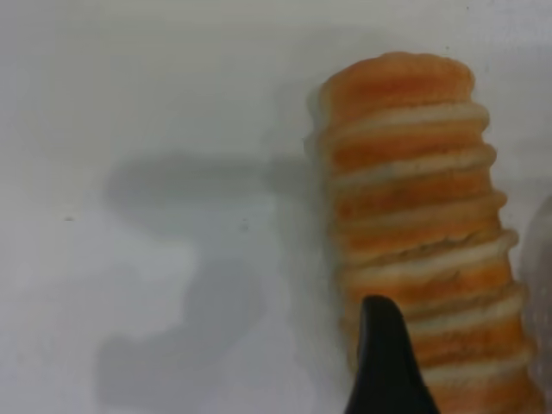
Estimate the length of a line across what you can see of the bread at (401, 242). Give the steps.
Physical size ≈ 5.5 cm
Endpoints: (337, 252), (501, 227)
Size in pixels = sqrt((501 - 337)^2 + (252 - 227)^2) = 166 px
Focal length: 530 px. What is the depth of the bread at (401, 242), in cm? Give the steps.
Depth = focal length * physical size / size in pixels = 530 * 5.5 / 166 = 17.6 cm
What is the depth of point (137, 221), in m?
0.197
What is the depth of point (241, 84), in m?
0.206
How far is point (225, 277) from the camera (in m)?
0.199
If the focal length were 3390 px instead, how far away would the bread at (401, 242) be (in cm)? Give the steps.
Depth = focal length * physical size / size in pixels = 3390 * 5.5 / 166 = 112.3 cm
